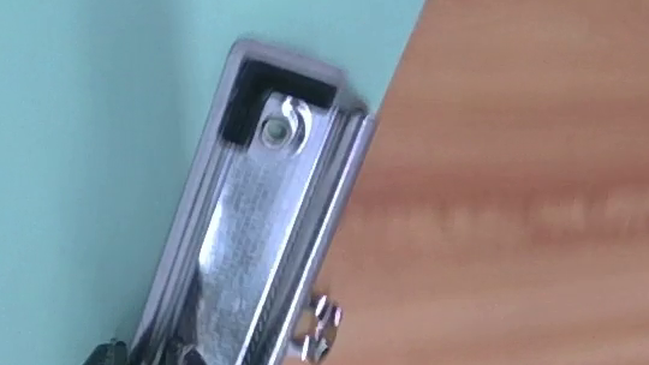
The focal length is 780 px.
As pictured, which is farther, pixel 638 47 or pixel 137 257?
pixel 638 47

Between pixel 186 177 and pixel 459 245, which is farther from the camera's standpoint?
pixel 459 245

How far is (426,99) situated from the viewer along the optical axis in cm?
15.3

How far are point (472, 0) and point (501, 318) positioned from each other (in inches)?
2.54

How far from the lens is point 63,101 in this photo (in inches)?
5.05

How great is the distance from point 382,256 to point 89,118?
0.064 metres

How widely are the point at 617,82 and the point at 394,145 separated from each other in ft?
0.145

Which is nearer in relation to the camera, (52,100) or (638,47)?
(52,100)

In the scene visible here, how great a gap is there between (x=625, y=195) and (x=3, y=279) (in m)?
0.124

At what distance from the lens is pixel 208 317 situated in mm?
144

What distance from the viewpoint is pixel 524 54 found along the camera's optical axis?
0.157 m

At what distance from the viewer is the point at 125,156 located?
0.134 metres

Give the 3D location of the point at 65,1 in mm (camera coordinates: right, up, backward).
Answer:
(-42, 30, -125)

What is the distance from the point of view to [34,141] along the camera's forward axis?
0.421 feet

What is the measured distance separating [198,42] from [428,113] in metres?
0.046

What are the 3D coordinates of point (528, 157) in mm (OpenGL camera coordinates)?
(38, 4, -163)

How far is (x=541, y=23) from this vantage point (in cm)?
15.7

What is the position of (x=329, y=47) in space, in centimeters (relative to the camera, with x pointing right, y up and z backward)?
(0.0, 2.3, -14.3)

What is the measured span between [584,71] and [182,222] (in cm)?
8.1

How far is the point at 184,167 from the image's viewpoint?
0.139 meters

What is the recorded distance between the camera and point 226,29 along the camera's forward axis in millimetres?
135
